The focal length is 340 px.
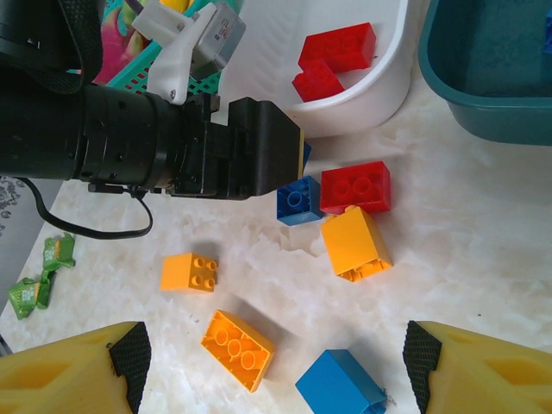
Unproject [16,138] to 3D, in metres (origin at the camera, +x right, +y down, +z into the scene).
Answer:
(-0.111, -0.031, 0.143)

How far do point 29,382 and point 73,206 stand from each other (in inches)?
21.64

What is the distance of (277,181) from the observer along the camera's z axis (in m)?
0.22

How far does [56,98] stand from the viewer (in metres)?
0.15

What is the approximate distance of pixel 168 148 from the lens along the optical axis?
184 mm

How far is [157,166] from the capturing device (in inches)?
7.21

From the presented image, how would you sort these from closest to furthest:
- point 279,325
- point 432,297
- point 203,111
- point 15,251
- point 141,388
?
point 141,388, point 203,111, point 432,297, point 279,325, point 15,251

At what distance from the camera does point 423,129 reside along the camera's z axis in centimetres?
25.3

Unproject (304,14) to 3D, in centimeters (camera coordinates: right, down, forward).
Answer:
(3.1, -21.6, 36.9)

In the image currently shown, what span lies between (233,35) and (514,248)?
0.22 m

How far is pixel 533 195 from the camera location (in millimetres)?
201

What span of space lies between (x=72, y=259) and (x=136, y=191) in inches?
14.46

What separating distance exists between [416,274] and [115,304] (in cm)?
33.7

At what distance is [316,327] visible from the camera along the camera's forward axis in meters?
0.25

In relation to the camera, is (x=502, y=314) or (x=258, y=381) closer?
(x=502, y=314)

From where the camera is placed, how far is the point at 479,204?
21.6cm

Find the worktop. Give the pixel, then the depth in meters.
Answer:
[484, 242], 0.207 meters

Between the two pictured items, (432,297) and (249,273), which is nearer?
(432,297)
